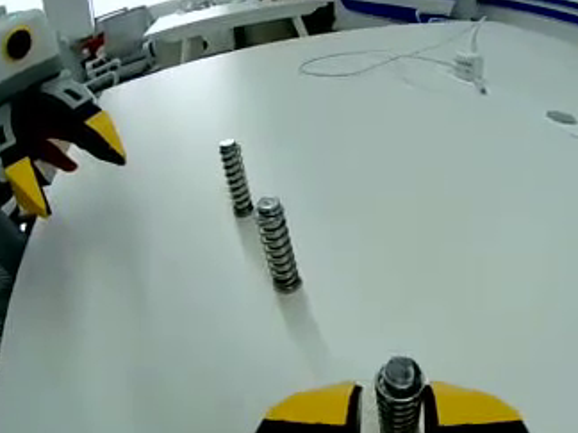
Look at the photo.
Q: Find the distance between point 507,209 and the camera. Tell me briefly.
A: Looks like 9.3 in.
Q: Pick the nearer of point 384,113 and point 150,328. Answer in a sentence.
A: The nearer one is point 150,328.
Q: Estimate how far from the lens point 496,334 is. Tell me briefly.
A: Close to 6.4 in.
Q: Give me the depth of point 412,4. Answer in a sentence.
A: Point 412,4 sits about 118.9 in away.
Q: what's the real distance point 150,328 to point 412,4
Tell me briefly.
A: roughly 145.0 in
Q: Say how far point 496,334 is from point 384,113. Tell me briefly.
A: Looks like 11.9 in.
